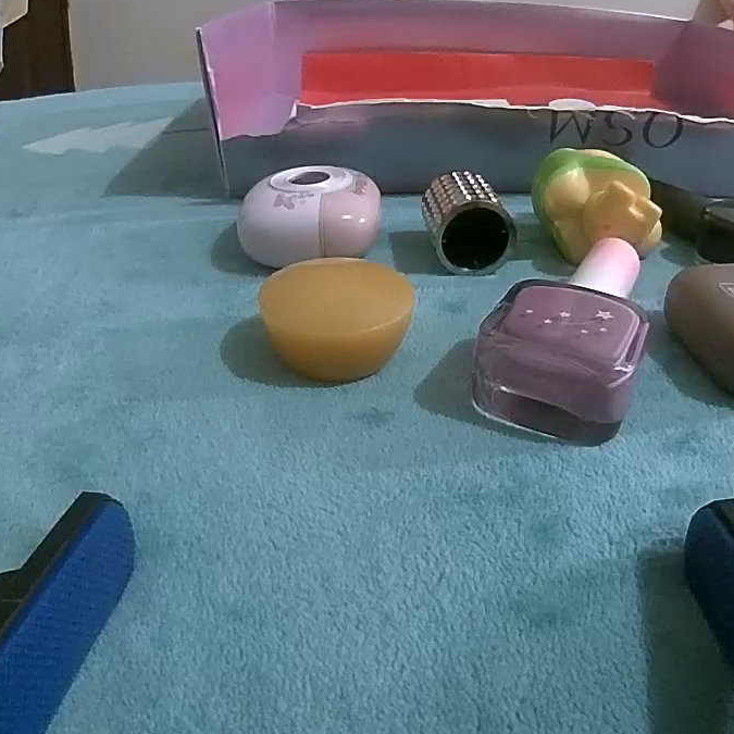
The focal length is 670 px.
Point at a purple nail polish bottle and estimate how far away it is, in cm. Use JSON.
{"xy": [559, 348], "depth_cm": 13.6}
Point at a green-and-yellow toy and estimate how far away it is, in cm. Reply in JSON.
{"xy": [588, 196], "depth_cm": 20.0}
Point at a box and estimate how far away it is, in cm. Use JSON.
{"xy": [480, 63], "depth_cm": 43.6}
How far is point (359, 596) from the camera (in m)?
0.103
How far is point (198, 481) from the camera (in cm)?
12.4
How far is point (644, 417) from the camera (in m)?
0.143
